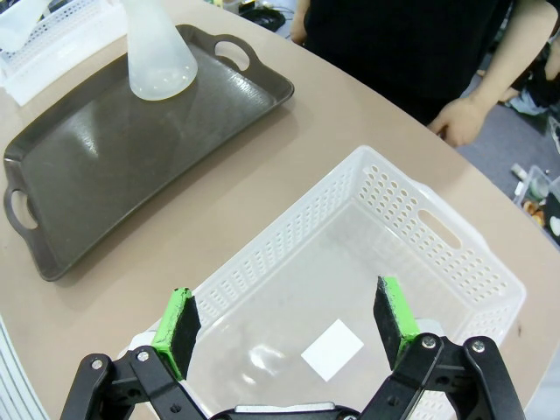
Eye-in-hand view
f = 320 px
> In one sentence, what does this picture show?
A gripper is held over a white plastic basket on a table, near a dark tray with a translucent cone-shaped object on it.
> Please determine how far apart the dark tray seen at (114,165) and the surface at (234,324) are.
25.3 cm
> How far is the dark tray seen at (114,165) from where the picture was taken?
36.8 cm
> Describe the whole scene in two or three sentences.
A black gripper with green-edged fingertips hangs over a white perforated plastic basket on a light tan table, with a white square lying in the basket area. Beyond it is a dark tray with handles, holding a translucent cone-shaped object. A person in dark clothes stands at the far side of the table, and there is clutter in the background.
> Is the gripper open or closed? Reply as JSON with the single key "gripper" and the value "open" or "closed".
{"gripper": "open"}
